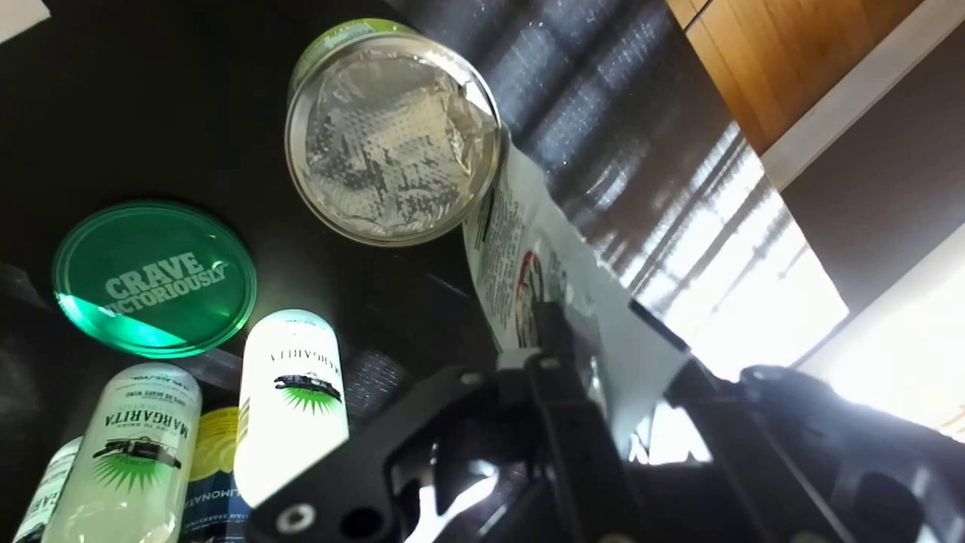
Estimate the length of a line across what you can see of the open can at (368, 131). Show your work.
True span ≈ 8.9 cm
Edges: (287, 125), (501, 143)
Apparent span = √((501 - 287)² + (143 - 125)²) = 215 px
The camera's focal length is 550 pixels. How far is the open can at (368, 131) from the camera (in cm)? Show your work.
Depth = focal length × true span / apparent span = 550 × 8.9 / 215 = 22.8 cm
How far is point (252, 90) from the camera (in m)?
0.260
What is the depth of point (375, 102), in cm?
22.0
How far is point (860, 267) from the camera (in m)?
1.193
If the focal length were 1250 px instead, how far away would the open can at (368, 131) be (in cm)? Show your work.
Depth = focal length × true span / apparent span = 1250 × 8.9 / 215 = 51.7 cm
